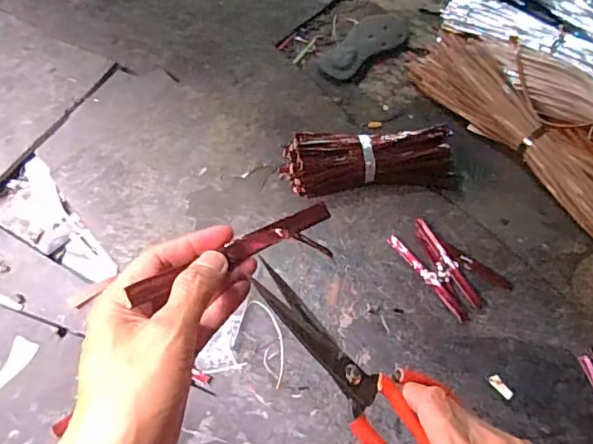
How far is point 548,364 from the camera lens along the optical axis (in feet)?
2.100

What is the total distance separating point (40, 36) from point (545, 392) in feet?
3.238

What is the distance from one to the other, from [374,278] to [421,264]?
0.070 metres

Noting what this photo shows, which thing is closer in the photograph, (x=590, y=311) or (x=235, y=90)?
(x=590, y=311)

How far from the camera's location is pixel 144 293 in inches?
11.86

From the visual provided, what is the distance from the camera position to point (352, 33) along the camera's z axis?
1014mm

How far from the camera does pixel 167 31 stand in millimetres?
981

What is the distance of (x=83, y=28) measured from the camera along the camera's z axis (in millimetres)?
959

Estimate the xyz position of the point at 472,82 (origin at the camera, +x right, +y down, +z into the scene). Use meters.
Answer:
(0.305, -0.241, 0.879)

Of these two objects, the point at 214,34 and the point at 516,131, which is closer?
the point at 516,131

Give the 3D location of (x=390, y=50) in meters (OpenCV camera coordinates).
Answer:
(0.181, -0.329, 0.981)

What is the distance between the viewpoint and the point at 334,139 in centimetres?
77.1

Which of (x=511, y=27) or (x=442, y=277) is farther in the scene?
(x=511, y=27)

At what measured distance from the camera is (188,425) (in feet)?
2.048

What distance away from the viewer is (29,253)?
2.461 ft

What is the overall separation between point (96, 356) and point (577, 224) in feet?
2.411

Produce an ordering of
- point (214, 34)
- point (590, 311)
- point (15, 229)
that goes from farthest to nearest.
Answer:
point (214, 34) → point (15, 229) → point (590, 311)

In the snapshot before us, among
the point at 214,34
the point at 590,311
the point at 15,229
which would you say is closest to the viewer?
the point at 590,311

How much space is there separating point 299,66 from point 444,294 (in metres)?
0.494

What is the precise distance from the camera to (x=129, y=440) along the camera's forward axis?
0.250 metres

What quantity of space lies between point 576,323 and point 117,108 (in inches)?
29.86

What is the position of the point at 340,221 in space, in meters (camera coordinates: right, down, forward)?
(0.066, -0.001, 0.758)

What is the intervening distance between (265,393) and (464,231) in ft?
1.164
